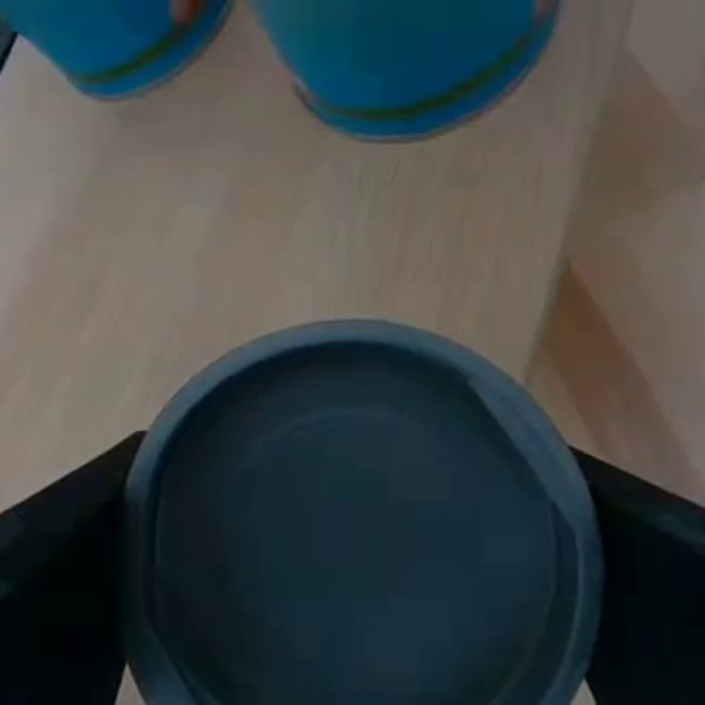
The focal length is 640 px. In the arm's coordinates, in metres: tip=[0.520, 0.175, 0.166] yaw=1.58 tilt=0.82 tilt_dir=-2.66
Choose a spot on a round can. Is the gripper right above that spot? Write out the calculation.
Round can: at (357, 514)
Where the gripper would land: (356, 470)
Gap right in the image ~ 0.009 m
Gap up in the image ~ -0.010 m
Image right, in the arm's axes = (cos(yaw), sin(yaw)) = (cos(1.58), sin(1.58)) = (-0.009, 1.000)
Image up, in the arm's axes = (-sin(yaw), cos(yaw)) = (-1.000, -0.009)
Move = gap right * image right + gap up * image up = 0.009 * (-0.009, 1.000) + (-0.010) * (-1.000, -0.009) = (0.010, 0.009) m
New position = tip + move = (0.520, 0.175) + (0.010, 0.009) = (0.530, 0.184) m
Distance to move = sqrt(0.010**2 + 0.009**2) = 0.013 m
Lined up (within 0.02 m)? 0.013 < 0.02, so yes
